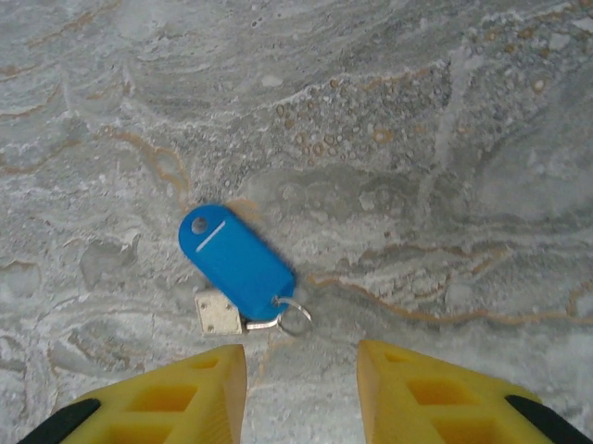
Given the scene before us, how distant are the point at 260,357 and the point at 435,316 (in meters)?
0.064

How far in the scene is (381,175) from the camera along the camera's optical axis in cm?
11.6

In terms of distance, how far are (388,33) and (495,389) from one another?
0.101 metres

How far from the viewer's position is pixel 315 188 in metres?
0.123

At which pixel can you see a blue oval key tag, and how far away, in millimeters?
(236,264), 126 millimeters

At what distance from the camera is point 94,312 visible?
0.511 feet

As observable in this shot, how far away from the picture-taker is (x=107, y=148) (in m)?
0.146

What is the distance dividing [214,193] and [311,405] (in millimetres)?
85

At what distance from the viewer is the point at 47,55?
0.493 feet

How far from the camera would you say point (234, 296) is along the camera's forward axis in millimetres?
126

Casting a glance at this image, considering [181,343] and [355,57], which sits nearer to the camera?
[355,57]

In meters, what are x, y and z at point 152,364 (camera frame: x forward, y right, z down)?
(0.150, -0.060, 0.059)

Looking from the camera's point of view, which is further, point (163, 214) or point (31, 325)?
point (31, 325)

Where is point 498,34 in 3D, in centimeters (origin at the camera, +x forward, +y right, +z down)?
(10.3, 5.8, -5.4)

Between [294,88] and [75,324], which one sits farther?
[75,324]

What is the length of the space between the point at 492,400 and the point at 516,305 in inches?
2.26

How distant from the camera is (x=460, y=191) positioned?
0.110m

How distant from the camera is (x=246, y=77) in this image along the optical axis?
12.6 centimetres
